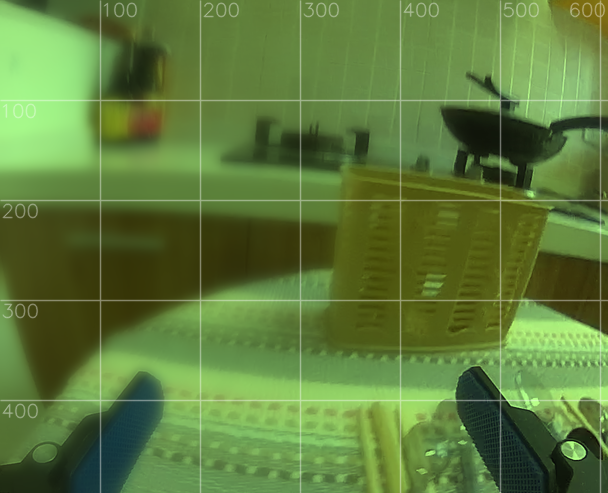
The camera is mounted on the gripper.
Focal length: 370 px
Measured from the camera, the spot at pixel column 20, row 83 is 41.9 cm away.
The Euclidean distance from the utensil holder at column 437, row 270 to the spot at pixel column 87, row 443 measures 27.0 cm.
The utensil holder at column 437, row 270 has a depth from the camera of 28.4 cm.
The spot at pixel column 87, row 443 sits 6.6 cm from the camera.
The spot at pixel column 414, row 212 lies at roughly 26.5 cm from the camera.
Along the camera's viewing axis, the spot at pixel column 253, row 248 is 45.7 cm out.
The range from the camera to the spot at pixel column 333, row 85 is 94.2 cm.
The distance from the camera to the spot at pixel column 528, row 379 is 27.5 cm.
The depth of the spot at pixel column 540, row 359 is 30.2 cm.
